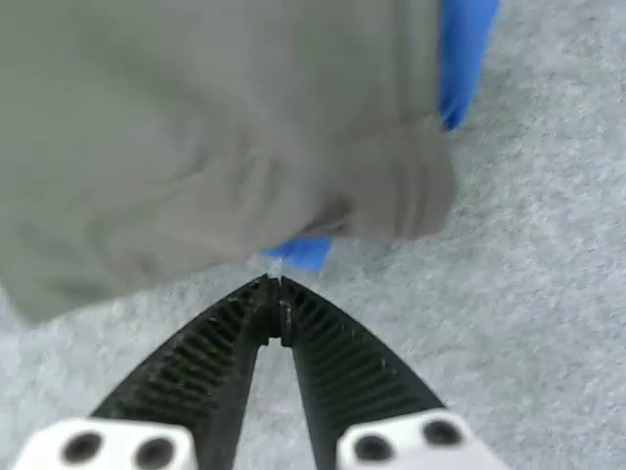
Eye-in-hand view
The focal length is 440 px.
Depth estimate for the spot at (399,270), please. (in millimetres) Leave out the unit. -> 269
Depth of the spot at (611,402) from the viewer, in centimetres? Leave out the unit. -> 30.7
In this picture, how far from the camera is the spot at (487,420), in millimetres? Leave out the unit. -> 300
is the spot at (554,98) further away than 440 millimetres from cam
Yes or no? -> no
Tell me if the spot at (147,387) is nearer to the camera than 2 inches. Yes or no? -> no
